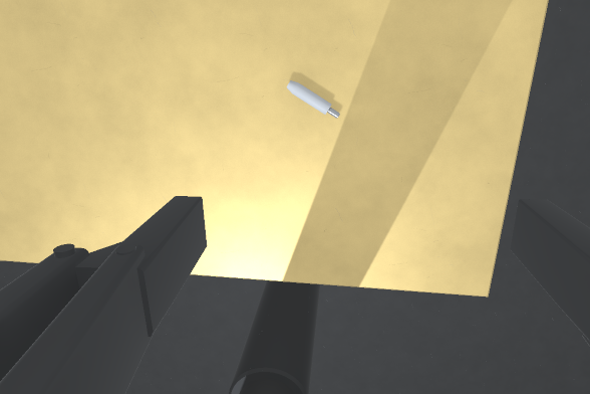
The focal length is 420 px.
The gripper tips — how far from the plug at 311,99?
9.6 inches
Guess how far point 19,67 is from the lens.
15.3 inches
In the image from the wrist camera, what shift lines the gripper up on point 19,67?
left by 11.7 inches / up by 1.4 inches
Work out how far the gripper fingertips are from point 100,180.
14.1 inches
